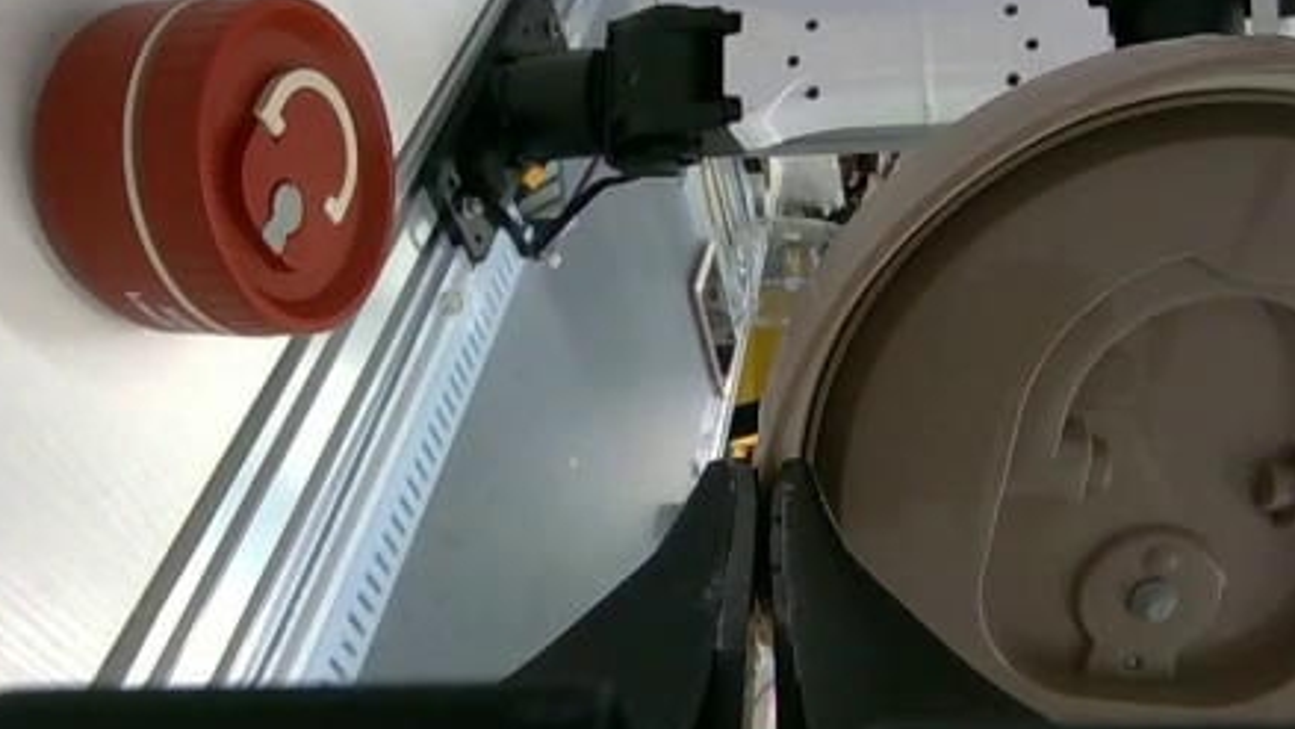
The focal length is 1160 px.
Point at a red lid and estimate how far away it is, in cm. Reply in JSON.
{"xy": [213, 146], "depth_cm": 35.2}
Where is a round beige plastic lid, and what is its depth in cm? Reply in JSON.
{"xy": [1228, 382], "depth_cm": 14.9}
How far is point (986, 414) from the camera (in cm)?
14.9
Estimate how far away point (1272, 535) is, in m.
0.156
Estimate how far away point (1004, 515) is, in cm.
15.6
